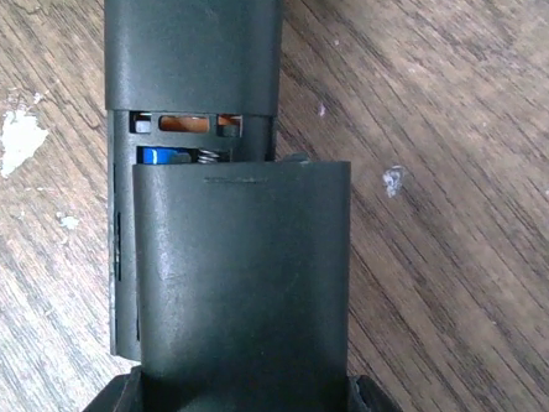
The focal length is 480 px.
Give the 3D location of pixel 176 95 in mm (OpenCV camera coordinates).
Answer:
(-21, -23, 102)

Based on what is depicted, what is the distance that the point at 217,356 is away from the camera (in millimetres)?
84

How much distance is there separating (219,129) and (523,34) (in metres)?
0.078

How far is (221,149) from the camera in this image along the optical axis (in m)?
0.104

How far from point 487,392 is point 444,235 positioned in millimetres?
38

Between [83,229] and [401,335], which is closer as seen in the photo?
[401,335]

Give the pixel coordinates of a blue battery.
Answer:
(160,155)

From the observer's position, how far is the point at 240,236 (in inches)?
3.29

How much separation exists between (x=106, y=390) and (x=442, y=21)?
115 mm

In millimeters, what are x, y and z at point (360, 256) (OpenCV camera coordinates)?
(22, 13, 122)

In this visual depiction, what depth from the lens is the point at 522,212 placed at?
0.380ft

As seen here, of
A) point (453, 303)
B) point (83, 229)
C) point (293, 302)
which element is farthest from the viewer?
point (83, 229)

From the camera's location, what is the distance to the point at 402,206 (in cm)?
12.1

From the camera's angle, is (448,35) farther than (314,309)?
Yes

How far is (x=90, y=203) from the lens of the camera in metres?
0.139

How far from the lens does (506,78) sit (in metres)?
0.120

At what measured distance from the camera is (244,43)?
0.100 m
